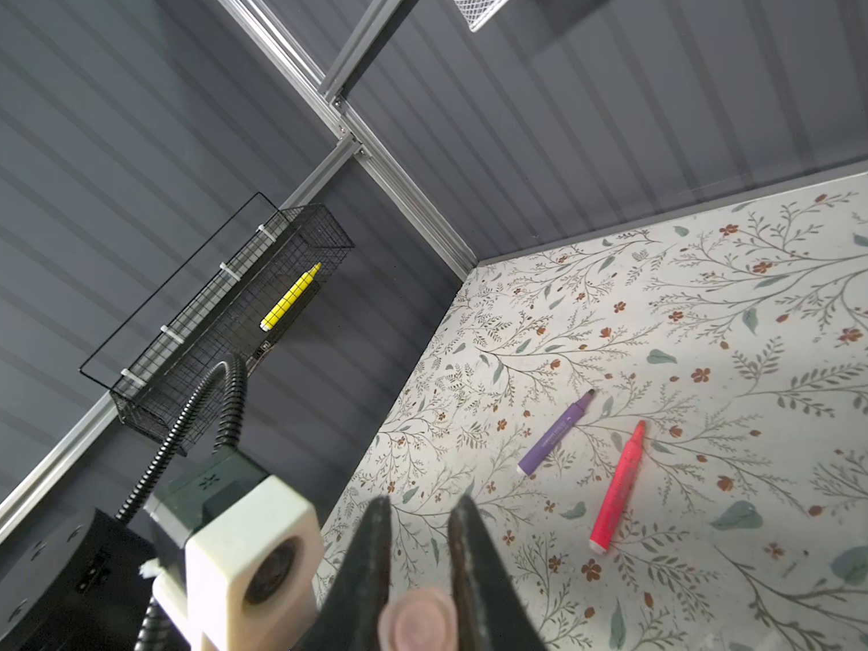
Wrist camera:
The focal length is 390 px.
Would you say my fingertips are to the right of the red-pink pen near 621,487? Return JSON.
=> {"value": false}
What lateral direction should the gripper take to retreat from the purple pen near 575,410? Return JSON.
=> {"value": "left"}
